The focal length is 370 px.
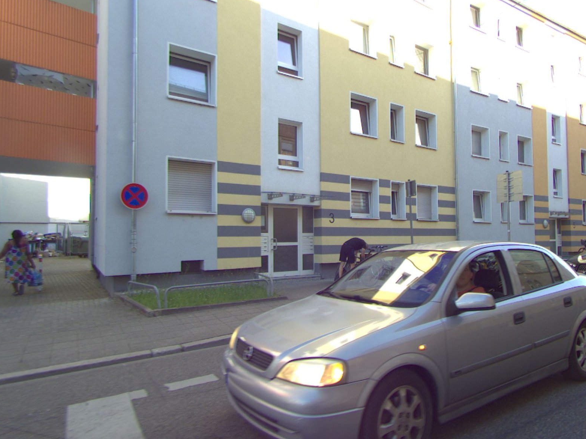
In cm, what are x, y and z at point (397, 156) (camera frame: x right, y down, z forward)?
(388, -223, 1344)

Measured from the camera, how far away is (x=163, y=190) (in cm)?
935

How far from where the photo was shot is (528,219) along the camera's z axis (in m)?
17.4

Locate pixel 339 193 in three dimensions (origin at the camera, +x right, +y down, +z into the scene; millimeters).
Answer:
(1543, -830, 12018)

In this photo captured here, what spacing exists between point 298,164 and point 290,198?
108 cm

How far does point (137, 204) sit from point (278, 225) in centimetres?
589

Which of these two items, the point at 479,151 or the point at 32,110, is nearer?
the point at 32,110

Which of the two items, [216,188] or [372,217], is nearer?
[216,188]

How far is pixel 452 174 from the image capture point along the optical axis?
49.3 feet

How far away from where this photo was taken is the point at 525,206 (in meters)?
17.8

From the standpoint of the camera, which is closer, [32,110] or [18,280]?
[18,280]

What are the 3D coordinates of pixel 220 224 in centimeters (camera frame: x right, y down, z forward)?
(-192, 13, 997)

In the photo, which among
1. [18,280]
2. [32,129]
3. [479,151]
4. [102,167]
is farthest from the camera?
[479,151]

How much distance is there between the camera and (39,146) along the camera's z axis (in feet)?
38.6

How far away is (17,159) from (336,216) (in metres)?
10.3

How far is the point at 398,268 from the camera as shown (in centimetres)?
397

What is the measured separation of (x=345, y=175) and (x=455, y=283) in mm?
8991

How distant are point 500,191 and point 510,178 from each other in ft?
1.85

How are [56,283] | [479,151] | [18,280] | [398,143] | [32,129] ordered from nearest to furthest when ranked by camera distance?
[18,280] → [56,283] → [32,129] → [398,143] → [479,151]

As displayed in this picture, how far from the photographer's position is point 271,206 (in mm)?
12746

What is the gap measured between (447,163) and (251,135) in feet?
28.7

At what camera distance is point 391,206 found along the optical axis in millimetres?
13955

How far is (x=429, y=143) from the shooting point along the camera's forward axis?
14614 millimetres
